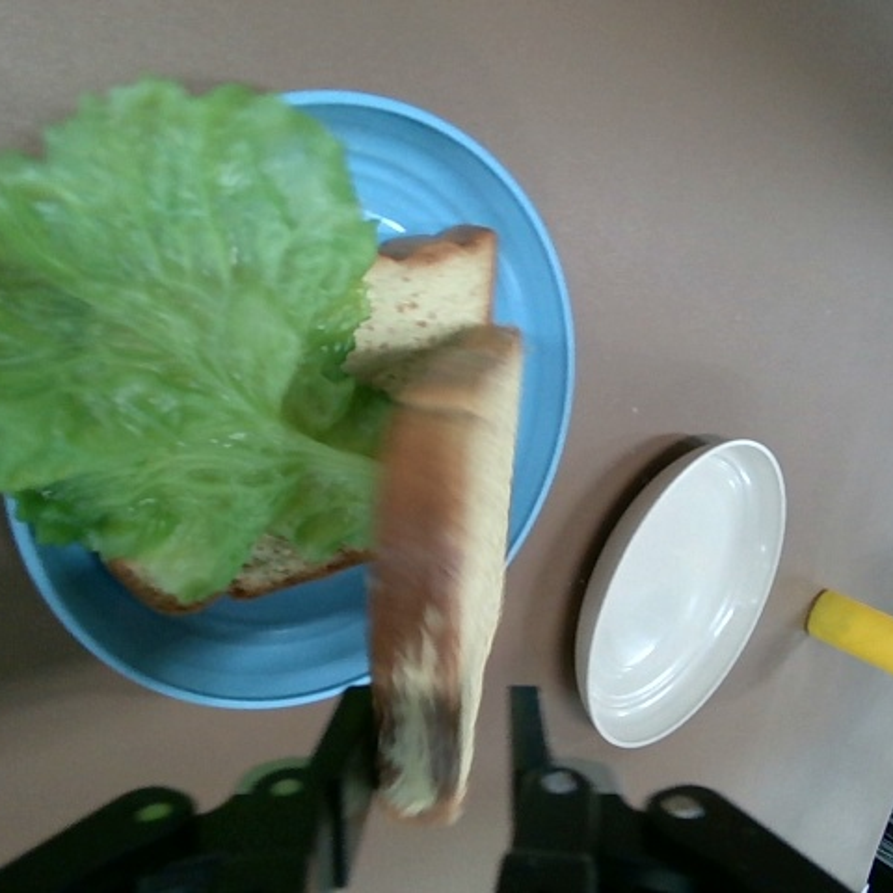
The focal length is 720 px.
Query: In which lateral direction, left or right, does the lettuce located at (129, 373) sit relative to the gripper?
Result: Left
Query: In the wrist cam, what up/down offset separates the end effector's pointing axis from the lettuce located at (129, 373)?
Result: Up: 81 millimetres
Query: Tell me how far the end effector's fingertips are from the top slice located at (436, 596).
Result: 50 millimetres
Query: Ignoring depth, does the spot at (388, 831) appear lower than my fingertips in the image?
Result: Yes
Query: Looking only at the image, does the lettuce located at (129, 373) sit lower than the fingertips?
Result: No
